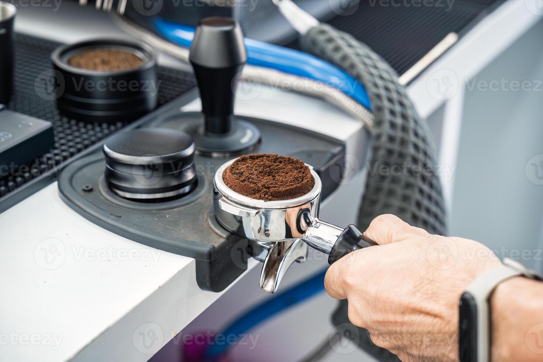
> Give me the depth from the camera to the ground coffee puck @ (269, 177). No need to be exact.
roughly 0.50 meters
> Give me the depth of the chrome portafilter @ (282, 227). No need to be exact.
roughly 0.49 meters
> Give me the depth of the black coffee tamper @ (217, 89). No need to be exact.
roughly 0.59 meters
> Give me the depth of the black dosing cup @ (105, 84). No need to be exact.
roughly 0.63 meters
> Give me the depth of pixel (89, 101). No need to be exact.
roughly 0.64 meters
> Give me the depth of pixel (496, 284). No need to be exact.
roughly 0.45 meters
